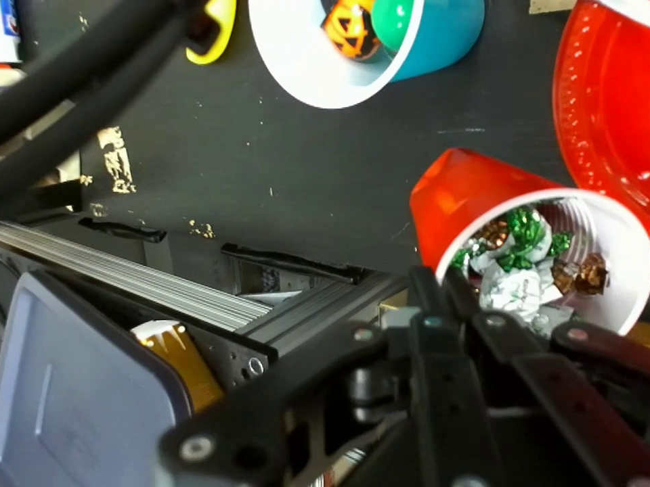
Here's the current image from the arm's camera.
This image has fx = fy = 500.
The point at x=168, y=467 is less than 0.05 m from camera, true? No.
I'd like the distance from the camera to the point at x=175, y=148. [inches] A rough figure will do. 21 in.
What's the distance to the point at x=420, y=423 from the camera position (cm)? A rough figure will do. 8 cm.
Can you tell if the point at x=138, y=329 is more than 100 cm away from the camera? No.
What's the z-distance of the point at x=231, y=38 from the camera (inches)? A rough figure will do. 17 in.
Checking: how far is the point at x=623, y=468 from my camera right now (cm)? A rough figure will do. 7 cm.
